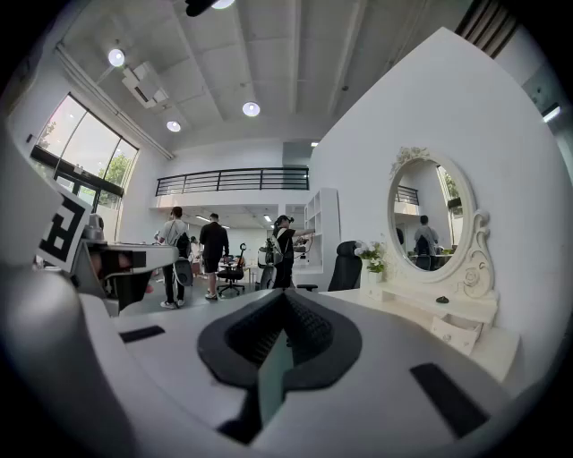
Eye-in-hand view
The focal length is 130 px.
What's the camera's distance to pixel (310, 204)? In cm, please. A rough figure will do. I'd say 235 centimetres.
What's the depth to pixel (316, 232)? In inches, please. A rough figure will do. 77 inches or so.
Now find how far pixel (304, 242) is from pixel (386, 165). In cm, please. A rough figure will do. 195 centimetres
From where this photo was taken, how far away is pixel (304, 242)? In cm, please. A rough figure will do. Roughly 252 centimetres.
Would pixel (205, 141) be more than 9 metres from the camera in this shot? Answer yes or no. No
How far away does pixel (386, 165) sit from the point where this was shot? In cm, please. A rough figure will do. Close to 75 centimetres.
